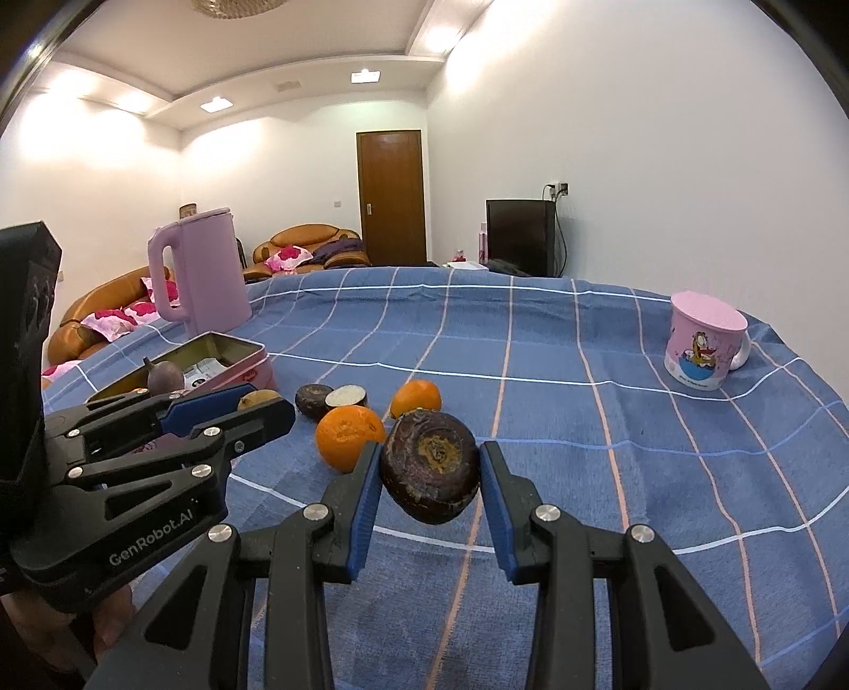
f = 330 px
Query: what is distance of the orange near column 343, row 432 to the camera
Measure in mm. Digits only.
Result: 195
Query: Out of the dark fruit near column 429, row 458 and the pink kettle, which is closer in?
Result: dark fruit
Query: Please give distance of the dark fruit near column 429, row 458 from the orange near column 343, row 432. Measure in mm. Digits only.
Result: 104
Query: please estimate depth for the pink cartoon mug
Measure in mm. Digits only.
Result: 241
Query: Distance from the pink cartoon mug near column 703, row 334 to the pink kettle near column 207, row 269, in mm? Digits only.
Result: 685
